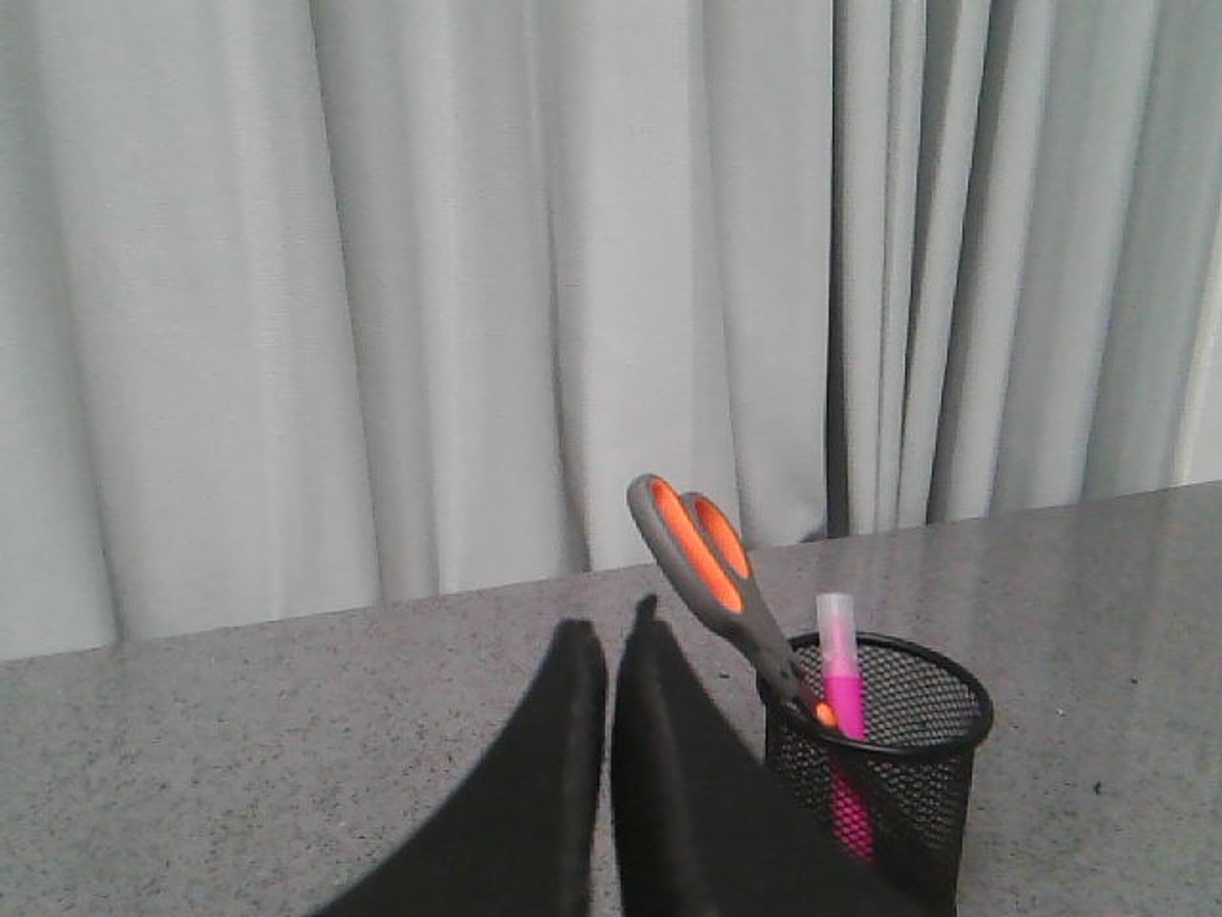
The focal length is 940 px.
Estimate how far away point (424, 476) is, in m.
0.634
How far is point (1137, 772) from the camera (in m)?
0.479
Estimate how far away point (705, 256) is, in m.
0.648
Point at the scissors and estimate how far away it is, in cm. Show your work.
Position in the image: (697, 549)
Endpoints: (654, 476), (789, 701)
Apparent size = √((789 - 654)² + (701 - 476)²) = 262 px
Actual size ≈ 10.1 cm
Depth = focal length · actual size / apparent size = 940 · 10.1 / 262 = 36.2 cm
